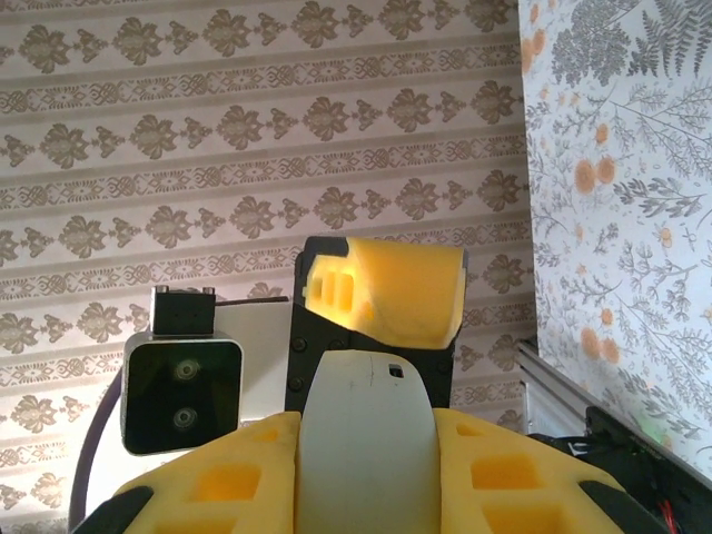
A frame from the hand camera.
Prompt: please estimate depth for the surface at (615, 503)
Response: 5.7 cm

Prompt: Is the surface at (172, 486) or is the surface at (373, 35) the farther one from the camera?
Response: the surface at (373, 35)

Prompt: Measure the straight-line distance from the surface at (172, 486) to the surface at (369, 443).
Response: 3.1 cm

